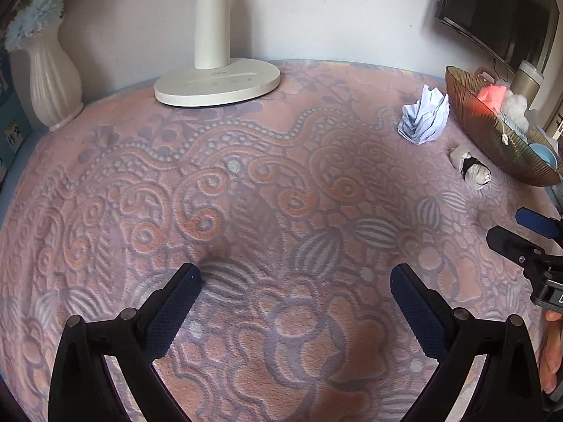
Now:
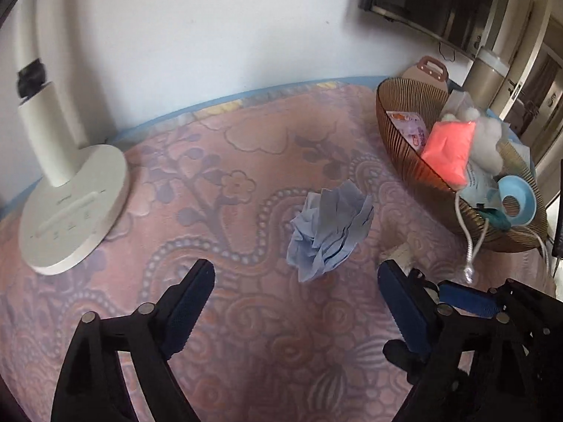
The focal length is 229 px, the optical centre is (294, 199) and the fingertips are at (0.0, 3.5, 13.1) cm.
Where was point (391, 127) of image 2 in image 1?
[456, 83]
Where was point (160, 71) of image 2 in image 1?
[296, 27]
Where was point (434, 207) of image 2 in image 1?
[483, 138]
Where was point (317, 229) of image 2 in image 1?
[419, 109]
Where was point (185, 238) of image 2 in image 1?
[330, 108]
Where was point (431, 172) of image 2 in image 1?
[480, 103]
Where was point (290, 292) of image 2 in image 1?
[400, 149]
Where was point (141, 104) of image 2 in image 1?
[276, 45]
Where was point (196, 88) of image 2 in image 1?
[317, 47]
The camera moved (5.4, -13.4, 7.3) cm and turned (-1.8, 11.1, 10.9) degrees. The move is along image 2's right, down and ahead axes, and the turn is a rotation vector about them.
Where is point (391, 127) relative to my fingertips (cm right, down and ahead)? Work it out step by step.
Match in image 1: (456, 83)
Lens distortion: too large to triangulate
Depth by eye ≈ 16.8 cm
Right of the camera ≈ 7.9 cm
Down from the camera ≈ -5.9 cm
Offset = (right, down, depth) − fingertips = (7.9, -5.9, 16.8) − (0.0, 3.5, 13.1) = (7.9, -9.4, 3.7) cm
Would closing now pinch that exact spot? no
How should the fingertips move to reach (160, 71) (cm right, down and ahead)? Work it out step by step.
Match in image 1: (296, 27)
Lens distortion: too large to triangulate
Depth by eye ≈ 21.1 cm
Right of the camera ≈ -16.3 cm
Down from the camera ≈ -15.6 cm
Offset = (right, down, depth) − fingertips = (-16.3, -15.6, 21.1) − (0.0, 3.5, 13.1) = (-16.3, -19.1, 8.0) cm
Would closing now pinch that exact spot? no
